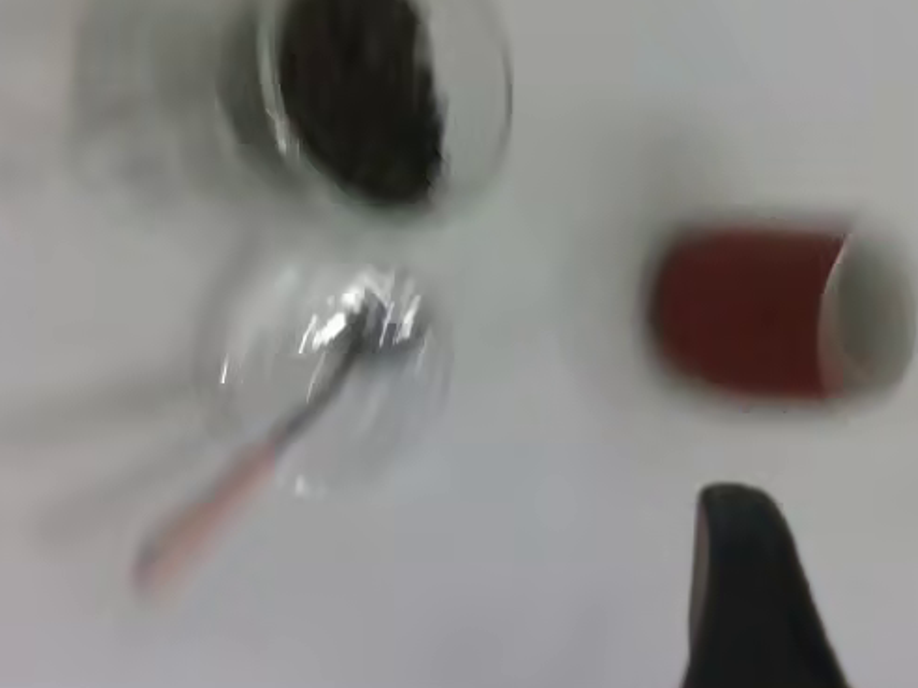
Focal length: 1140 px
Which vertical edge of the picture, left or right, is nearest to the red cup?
Right.
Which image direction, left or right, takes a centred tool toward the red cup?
Right.
